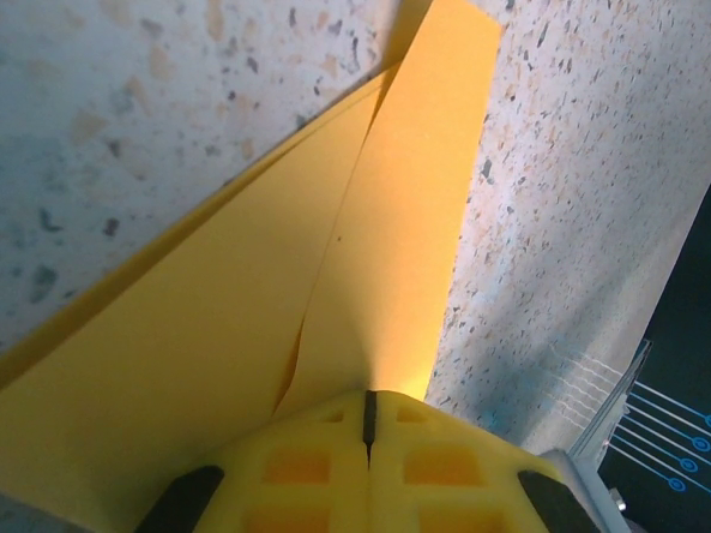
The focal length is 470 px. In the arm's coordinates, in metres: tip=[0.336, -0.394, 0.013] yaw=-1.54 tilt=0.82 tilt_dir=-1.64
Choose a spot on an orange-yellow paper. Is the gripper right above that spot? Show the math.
Orange-yellow paper: at (155, 376)
Spot straight below the gripper: (365, 413)
Offset right in the picture ~ -0.034 m
Offset up in the picture ~ 0.037 m
Picture right, in the arm's axes = (cos(yaw), sin(yaw)) = (cos(-1.54), sin(-1.54)) = (0.031, -1.000)
Picture up, in the arm's axes = (-sin(yaw), cos(yaw)) = (1.000, 0.031)
Move = offset right * picture right + offset up * picture up = -0.034 * (0.031, -1.000) + 0.037 * (1.000, 0.031) = (0.036, 0.035) m
Goal = tip + move = (0.336, -0.394) + (0.036, 0.035) = (0.372, -0.359) m
Distance to move = sqrt(0.036**2 + 0.035**2) = 0.050 m
Lined up (within 0.02 m)? 0.050 >= 0.02, so no
